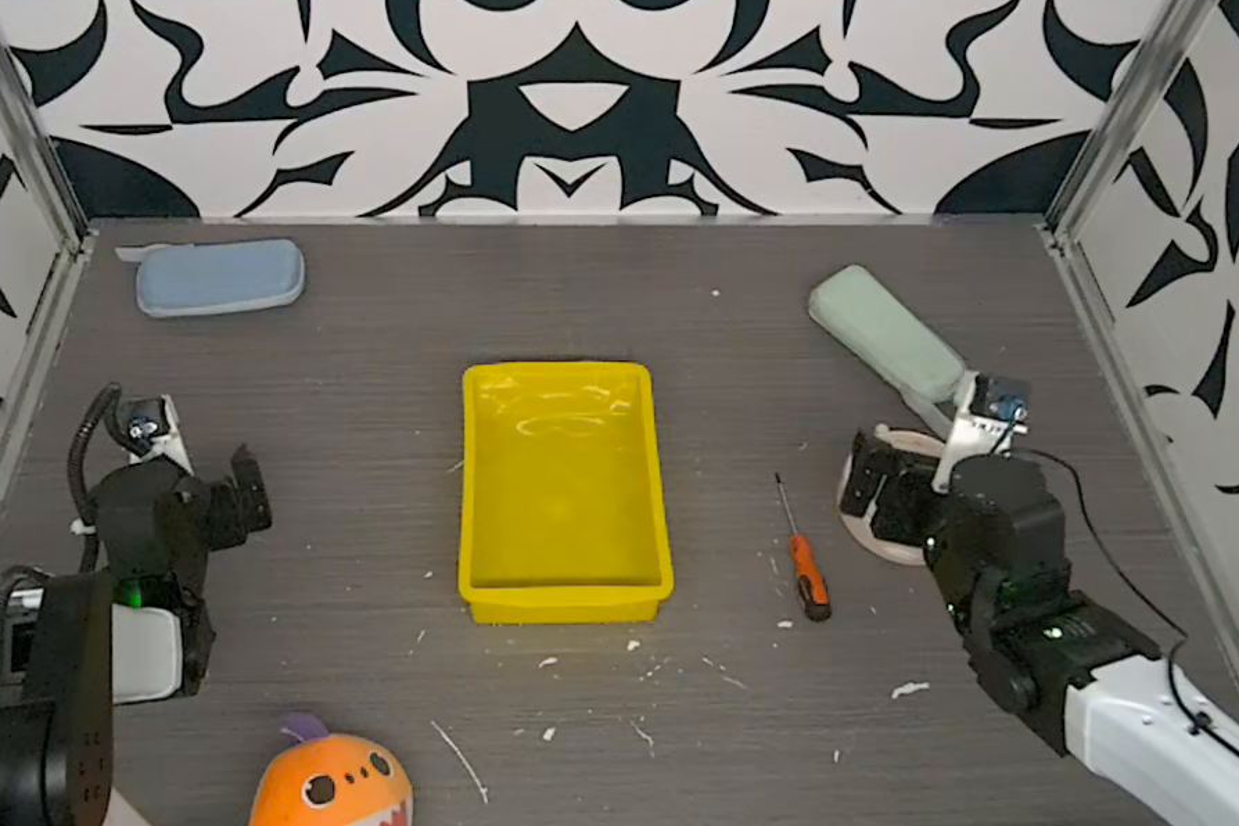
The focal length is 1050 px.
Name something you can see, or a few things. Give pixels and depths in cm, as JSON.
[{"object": "yellow plastic bin", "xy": [563, 514], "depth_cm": 100.4}, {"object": "orange shark plush toy", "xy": [330, 823], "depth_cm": 73.5}]
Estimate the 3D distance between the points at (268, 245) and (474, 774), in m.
0.61
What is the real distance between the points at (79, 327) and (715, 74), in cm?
76.5
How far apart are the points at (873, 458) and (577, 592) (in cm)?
26.3
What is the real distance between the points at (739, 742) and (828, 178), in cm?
66.9
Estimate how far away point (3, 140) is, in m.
1.15
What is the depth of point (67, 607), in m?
0.51
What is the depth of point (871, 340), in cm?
109.3
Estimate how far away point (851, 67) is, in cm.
112.8
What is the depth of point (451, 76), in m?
1.14
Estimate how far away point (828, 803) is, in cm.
83.0
